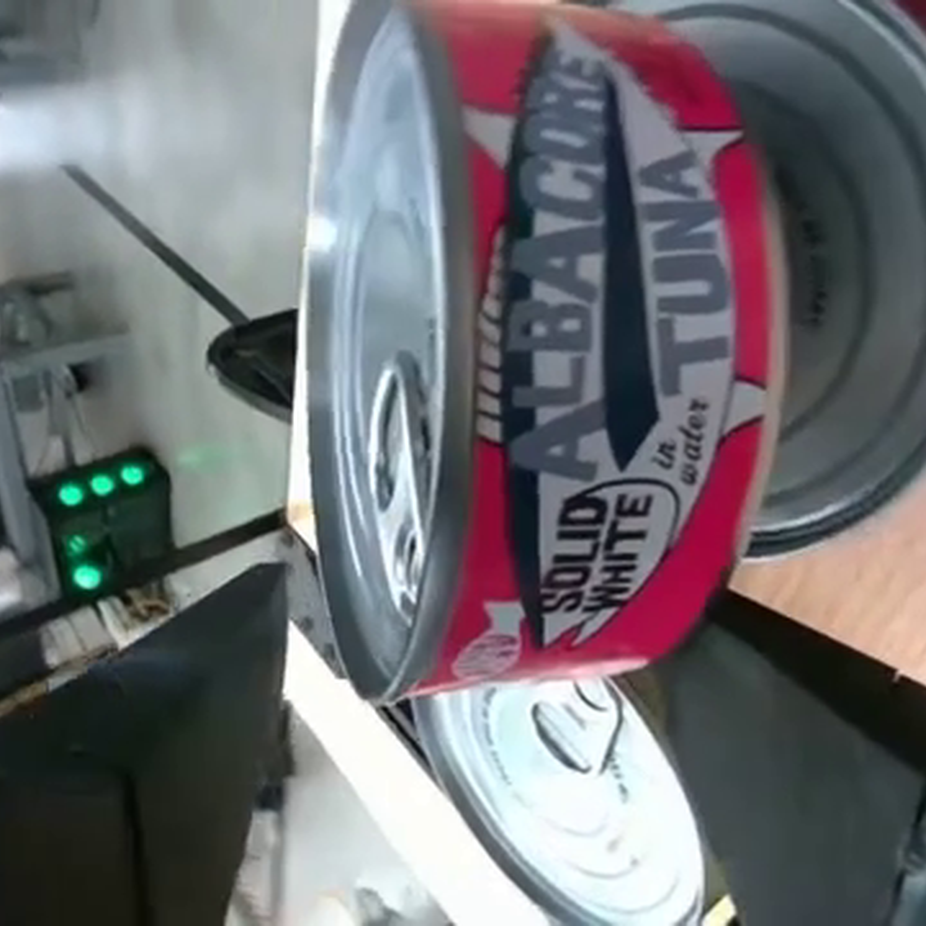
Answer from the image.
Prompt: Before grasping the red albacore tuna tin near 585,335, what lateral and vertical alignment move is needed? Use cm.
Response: right by 0.7 centimetres, then up by 4.2 centimetres

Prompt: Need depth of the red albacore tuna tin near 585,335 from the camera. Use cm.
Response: 7.1 centimetres

